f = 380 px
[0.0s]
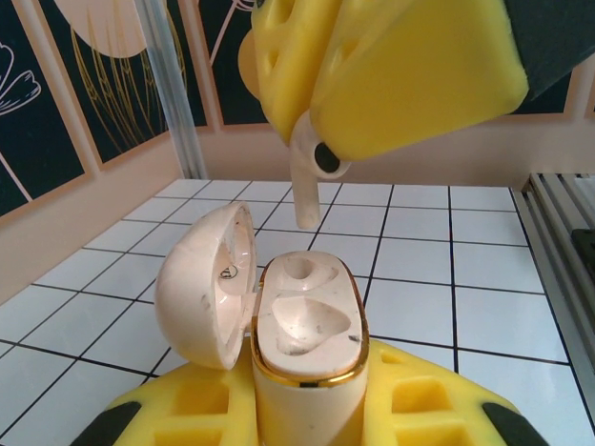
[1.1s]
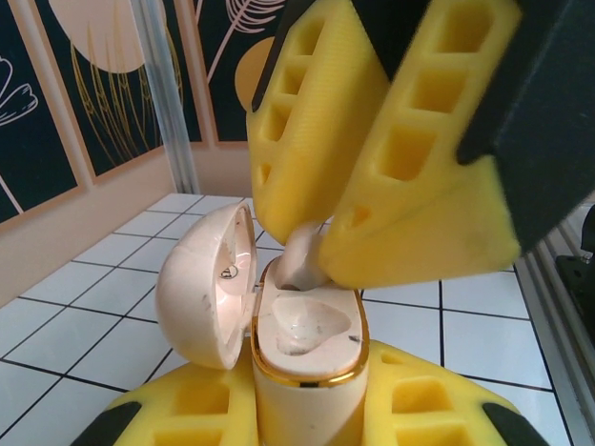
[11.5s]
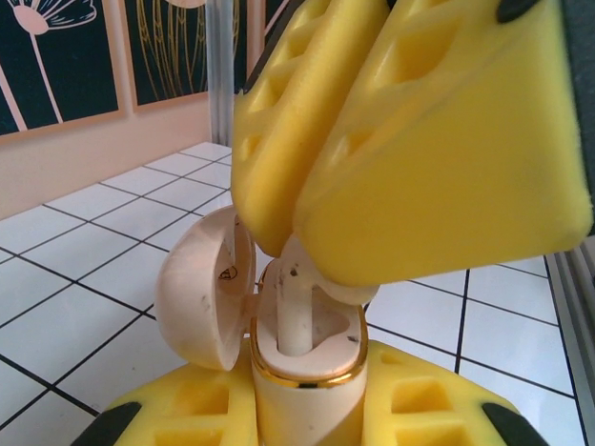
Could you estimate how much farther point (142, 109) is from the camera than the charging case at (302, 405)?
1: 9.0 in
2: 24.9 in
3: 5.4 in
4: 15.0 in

2

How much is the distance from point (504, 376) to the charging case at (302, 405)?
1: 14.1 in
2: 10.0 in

1

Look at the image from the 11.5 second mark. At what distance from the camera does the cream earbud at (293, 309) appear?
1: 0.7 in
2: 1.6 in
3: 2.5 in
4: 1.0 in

3

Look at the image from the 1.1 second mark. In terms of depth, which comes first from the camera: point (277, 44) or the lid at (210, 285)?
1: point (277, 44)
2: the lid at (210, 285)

2

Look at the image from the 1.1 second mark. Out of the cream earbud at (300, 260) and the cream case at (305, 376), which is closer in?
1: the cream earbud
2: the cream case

2

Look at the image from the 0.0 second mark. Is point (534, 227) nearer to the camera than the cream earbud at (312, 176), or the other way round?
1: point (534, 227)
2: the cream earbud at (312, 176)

2

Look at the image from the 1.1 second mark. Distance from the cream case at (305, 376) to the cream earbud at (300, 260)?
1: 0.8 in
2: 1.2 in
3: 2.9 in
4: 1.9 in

2

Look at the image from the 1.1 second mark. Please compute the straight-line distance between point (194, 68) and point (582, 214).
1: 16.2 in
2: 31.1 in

2

